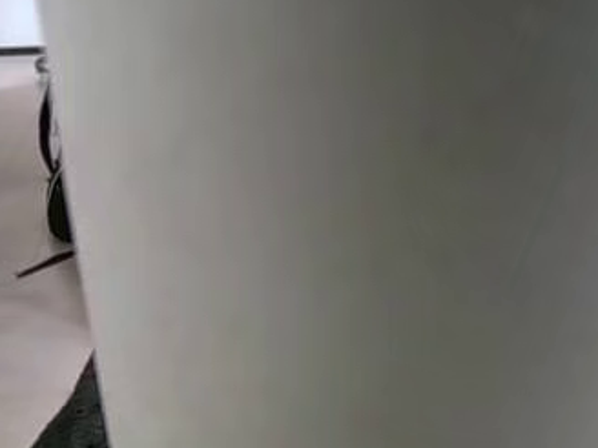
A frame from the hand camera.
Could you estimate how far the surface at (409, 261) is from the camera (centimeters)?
6.6 cm
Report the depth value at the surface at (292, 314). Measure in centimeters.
6.9 cm
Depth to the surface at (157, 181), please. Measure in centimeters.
6.9 cm
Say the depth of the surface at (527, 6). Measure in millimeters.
59 mm
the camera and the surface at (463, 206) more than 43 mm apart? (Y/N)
Y
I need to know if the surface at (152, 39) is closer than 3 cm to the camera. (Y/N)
N
